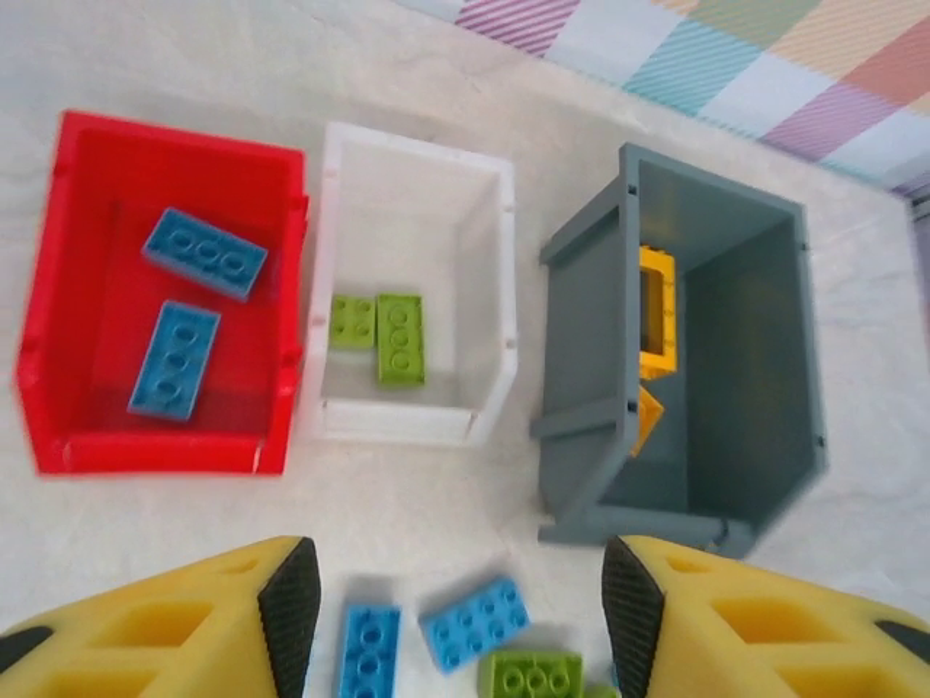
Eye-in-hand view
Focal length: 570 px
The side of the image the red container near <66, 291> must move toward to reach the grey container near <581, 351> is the right.
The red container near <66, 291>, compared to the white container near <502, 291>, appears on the left side in the image.
